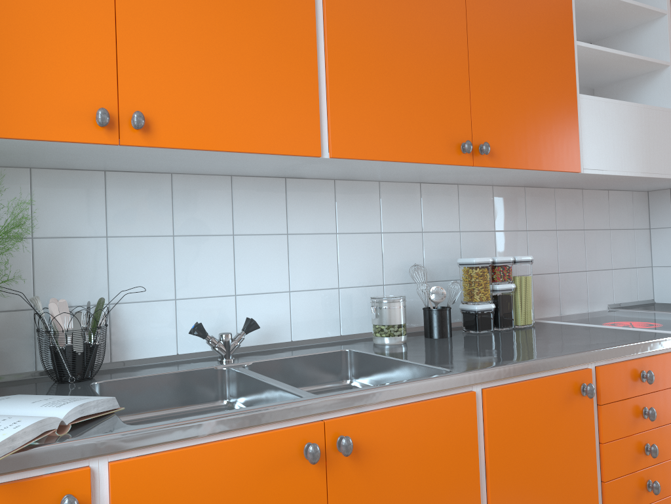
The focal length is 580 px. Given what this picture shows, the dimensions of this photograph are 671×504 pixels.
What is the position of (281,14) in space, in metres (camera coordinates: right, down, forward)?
(-0.10, -0.60, 1.51)

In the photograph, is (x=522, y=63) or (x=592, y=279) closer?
(x=522, y=63)

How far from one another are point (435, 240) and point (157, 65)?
4.08 feet

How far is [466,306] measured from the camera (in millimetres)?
2036

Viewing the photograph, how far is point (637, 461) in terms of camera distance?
5.43 feet

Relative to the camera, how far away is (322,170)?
1.78 metres

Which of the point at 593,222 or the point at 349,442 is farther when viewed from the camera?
the point at 593,222

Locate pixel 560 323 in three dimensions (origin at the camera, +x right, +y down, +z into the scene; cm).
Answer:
(93, 30, 222)

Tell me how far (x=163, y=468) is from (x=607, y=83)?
2505mm

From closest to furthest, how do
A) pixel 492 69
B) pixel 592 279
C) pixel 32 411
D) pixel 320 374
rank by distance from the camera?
pixel 32 411 < pixel 320 374 < pixel 492 69 < pixel 592 279

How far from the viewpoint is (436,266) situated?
2.19 meters

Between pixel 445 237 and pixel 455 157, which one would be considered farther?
pixel 445 237

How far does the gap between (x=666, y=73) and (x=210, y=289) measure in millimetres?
2071

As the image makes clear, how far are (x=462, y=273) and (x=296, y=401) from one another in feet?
3.59

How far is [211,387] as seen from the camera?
5.14 feet

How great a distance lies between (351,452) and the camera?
1.16 m

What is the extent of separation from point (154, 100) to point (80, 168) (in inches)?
15.2

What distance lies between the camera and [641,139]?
2280 mm

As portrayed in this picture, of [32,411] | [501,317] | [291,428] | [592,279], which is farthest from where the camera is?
[592,279]

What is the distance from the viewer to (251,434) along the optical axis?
1.09 meters

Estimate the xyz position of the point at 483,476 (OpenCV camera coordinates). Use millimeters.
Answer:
(393, 548, 1381)

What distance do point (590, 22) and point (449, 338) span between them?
60.6 inches

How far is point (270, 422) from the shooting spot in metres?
1.11
